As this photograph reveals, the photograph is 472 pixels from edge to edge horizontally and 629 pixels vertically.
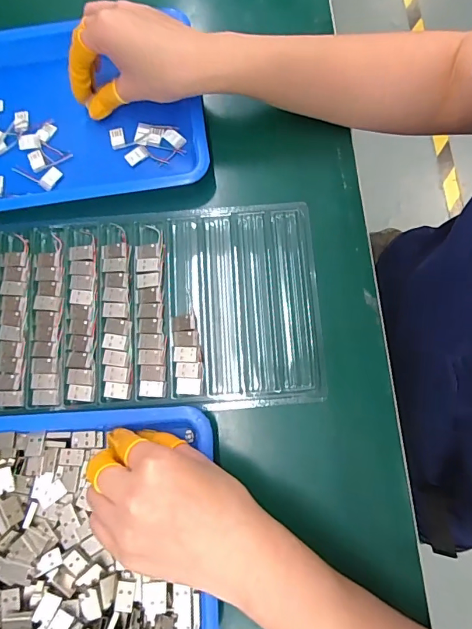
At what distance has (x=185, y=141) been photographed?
1.222 ft

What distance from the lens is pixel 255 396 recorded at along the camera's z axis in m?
0.337

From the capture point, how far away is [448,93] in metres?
0.318

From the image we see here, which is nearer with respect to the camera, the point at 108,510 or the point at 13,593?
the point at 108,510

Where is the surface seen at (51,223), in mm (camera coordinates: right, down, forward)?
(-158, -79, 369)

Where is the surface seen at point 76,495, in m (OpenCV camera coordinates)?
(-0.116, 0.131, 0.325)

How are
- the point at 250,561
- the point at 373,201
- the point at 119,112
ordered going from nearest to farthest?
the point at 250,561
the point at 119,112
the point at 373,201

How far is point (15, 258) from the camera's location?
1.186ft

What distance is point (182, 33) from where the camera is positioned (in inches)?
12.17

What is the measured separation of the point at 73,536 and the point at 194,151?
1.019 ft

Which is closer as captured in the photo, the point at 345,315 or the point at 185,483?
the point at 185,483

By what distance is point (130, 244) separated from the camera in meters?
0.358

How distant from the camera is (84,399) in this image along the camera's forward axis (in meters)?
0.341

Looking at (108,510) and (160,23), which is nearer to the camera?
(108,510)

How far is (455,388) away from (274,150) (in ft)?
0.877

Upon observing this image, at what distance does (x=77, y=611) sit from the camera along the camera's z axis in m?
0.302

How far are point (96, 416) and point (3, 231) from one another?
180 millimetres

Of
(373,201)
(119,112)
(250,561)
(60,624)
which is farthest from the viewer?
(373,201)

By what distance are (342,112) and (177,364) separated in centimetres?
24.9

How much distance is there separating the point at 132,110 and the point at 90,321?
190 mm

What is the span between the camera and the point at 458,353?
24.3 cm

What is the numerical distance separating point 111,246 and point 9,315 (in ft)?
0.323

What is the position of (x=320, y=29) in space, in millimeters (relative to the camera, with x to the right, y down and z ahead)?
(80, -273, 390)
